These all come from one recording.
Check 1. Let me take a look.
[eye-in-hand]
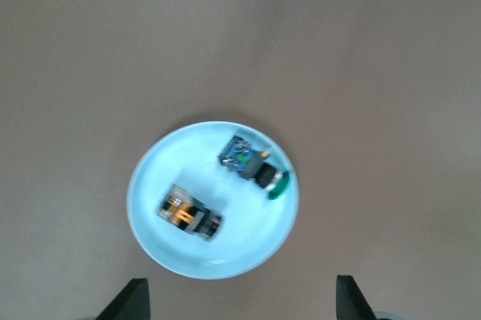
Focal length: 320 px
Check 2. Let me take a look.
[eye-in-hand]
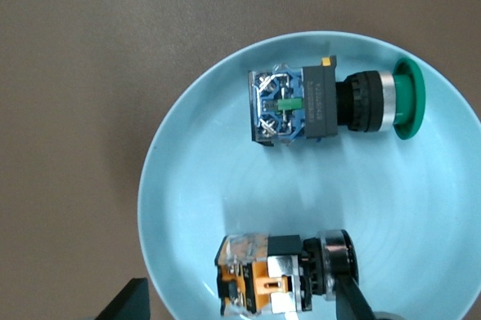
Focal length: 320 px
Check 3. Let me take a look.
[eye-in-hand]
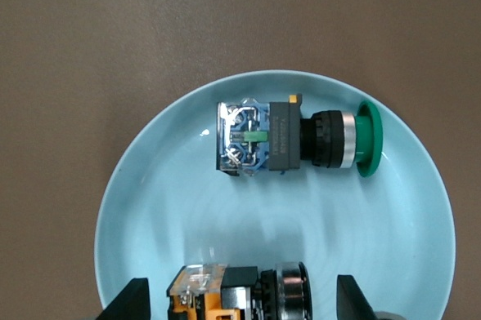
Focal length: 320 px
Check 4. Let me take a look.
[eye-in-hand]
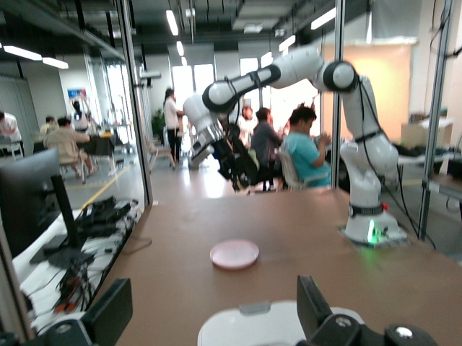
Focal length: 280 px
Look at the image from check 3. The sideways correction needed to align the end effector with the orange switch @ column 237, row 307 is 0.2 cm to the left.
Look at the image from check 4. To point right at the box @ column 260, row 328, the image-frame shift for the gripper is down.
